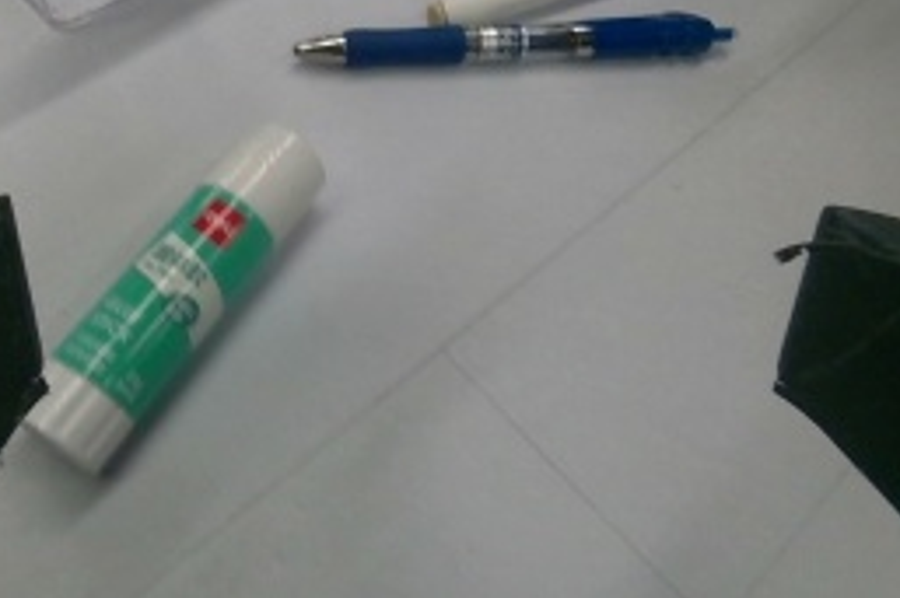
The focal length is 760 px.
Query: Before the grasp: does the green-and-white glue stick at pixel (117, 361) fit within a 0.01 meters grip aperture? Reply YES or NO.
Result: NO
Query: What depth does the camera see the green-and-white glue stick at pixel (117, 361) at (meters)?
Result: 0.170 meters
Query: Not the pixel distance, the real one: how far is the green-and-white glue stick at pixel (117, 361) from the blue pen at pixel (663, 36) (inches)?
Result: 8.0 inches
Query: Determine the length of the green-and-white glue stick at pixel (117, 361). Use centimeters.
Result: 9.7 centimeters
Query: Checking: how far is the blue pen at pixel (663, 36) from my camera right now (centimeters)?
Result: 25.1 centimeters
